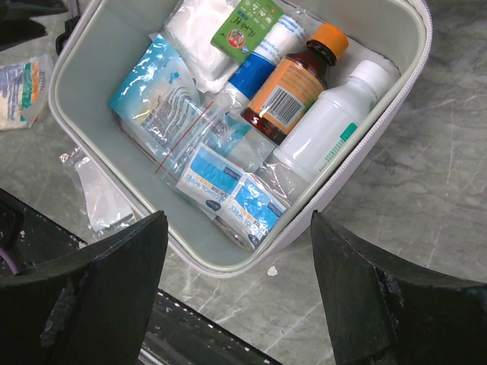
* **depth reading for the orange cap at (329,34):** 231 millimetres
* **jaw tip to the green box at (249,23) distance:** 191 millimetres
* **end effector lateral offset to the orange cap at (329,34):** right 66 millimetres
